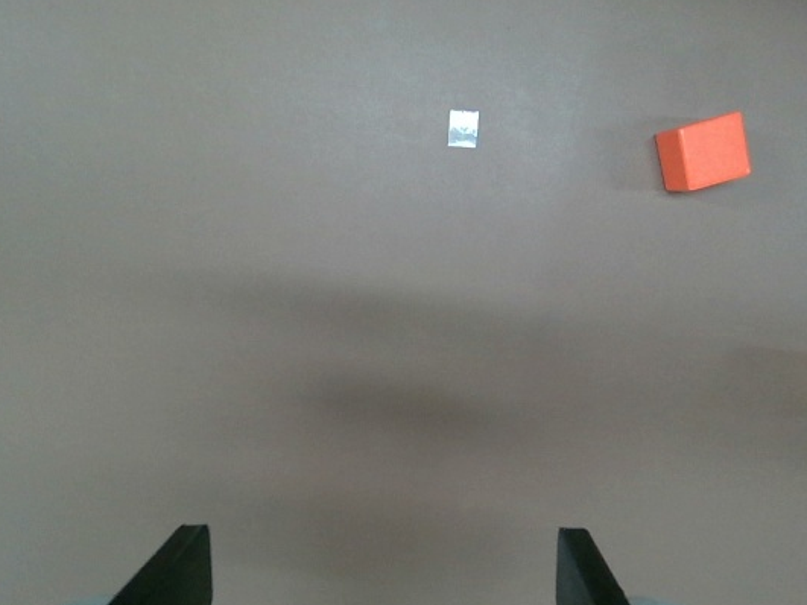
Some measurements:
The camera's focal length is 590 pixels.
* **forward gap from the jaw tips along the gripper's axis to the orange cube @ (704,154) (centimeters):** 30
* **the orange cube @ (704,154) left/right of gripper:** right
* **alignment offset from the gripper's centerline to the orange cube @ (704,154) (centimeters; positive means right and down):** (23, -16)
